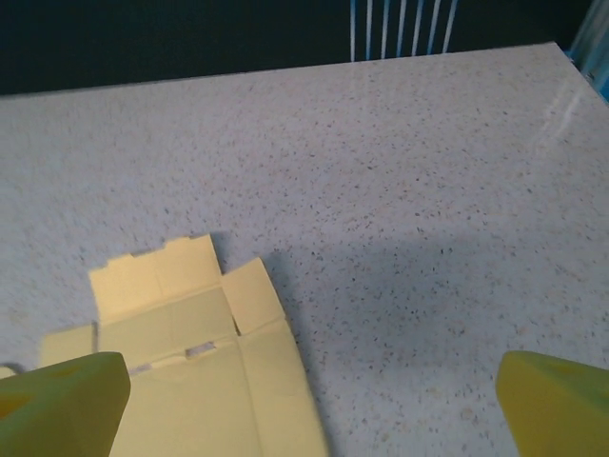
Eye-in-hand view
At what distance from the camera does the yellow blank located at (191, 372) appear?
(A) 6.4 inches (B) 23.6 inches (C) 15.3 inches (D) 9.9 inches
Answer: D
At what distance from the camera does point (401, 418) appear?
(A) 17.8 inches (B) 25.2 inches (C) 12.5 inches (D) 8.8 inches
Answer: D
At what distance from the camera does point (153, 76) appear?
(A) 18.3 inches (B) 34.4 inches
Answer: A
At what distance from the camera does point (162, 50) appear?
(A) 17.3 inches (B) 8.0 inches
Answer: A
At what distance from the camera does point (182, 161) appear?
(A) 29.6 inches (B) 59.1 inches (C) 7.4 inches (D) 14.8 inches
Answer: D
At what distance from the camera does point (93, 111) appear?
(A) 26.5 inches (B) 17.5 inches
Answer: B
